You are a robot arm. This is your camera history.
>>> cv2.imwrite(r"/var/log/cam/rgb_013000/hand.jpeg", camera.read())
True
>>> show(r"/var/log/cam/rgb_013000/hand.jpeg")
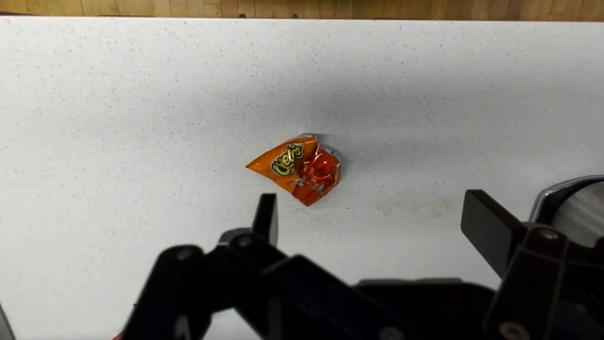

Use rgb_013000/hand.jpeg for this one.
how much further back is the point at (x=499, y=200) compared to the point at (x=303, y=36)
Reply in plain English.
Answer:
Something like 137 millimetres.
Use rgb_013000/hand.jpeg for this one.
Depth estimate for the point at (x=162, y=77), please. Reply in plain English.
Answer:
Estimated at 464 millimetres.
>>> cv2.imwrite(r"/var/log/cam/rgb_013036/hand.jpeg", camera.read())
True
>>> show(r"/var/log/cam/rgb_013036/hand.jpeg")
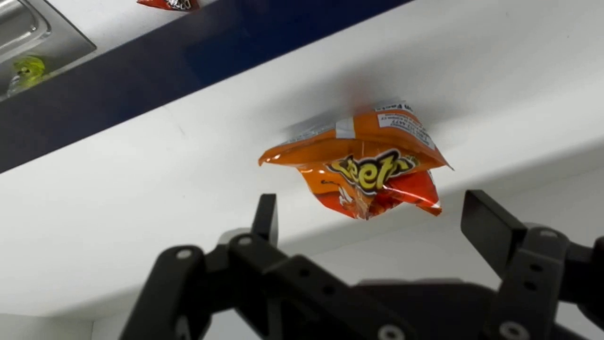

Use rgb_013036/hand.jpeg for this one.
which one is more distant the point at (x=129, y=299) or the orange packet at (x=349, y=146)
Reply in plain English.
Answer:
The point at (x=129, y=299), by depth.
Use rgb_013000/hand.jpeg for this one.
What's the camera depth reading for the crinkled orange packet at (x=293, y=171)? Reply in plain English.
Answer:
Approximately 490 millimetres.
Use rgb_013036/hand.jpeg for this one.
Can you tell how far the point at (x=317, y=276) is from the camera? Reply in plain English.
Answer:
The point at (x=317, y=276) sits about 88 millimetres away.
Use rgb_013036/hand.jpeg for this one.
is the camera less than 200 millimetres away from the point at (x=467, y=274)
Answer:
nope
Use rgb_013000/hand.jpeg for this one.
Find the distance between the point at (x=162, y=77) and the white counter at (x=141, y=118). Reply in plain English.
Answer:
Estimated: 68 millimetres.
